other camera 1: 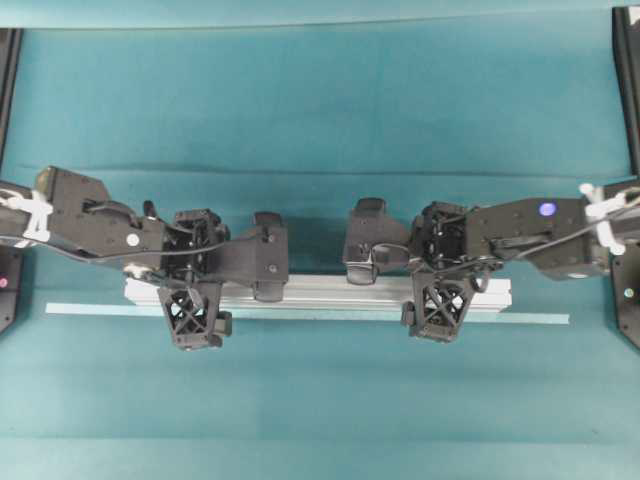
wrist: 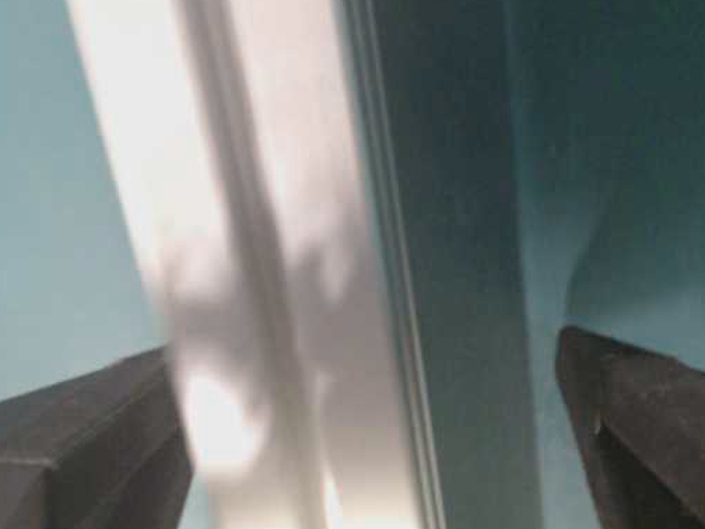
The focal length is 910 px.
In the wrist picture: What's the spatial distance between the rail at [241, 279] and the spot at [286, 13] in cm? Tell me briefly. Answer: Close to 3.6 cm.
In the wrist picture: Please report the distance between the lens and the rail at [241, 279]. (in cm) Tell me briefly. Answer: About 11.2 cm from the camera.
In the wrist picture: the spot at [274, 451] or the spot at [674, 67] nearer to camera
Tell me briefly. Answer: The closer one is the spot at [274, 451].
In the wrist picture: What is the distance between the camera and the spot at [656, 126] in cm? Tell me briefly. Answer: 15.5 cm or so.
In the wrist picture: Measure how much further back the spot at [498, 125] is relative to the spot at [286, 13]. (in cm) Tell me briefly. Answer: The spot at [498, 125] is farther by 6.3 cm.
